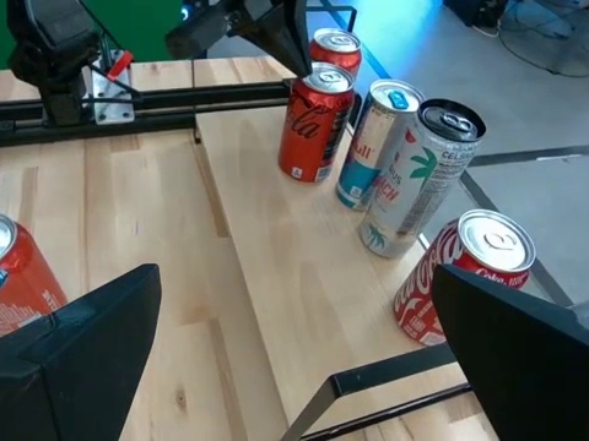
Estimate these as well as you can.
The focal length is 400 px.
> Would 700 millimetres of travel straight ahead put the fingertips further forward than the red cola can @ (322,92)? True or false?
true
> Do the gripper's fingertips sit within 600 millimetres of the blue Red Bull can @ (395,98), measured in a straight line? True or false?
true
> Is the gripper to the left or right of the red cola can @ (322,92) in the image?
left
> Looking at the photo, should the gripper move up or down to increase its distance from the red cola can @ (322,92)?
down
